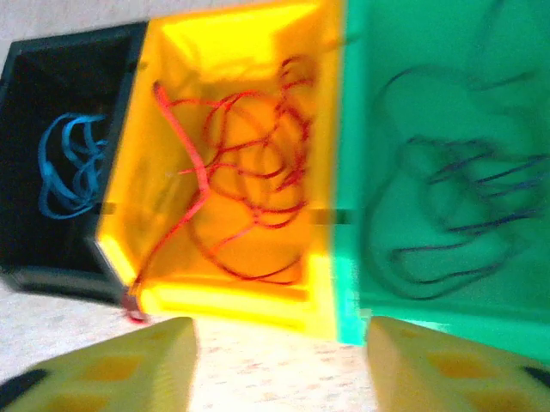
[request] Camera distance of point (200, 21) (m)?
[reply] about 0.194 meters
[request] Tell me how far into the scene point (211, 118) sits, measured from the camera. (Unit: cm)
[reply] about 25.8 centimeters
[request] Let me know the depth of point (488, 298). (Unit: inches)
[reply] about 7.2 inches
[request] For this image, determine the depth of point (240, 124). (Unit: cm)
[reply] about 25.7 centimeters
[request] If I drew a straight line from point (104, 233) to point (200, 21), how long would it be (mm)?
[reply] about 131 millimeters
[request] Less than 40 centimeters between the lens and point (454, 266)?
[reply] yes
